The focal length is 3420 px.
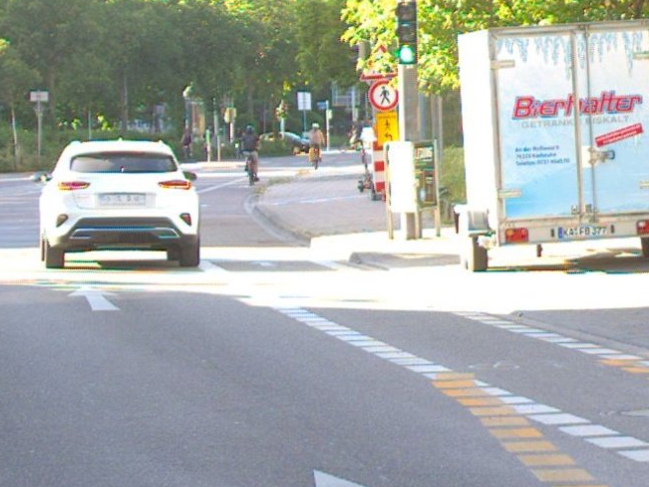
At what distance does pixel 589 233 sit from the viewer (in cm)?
3503

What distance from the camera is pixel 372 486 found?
1491cm

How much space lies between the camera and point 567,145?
115 ft

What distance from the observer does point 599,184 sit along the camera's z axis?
116 ft

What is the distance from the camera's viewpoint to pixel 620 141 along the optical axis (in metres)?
35.2
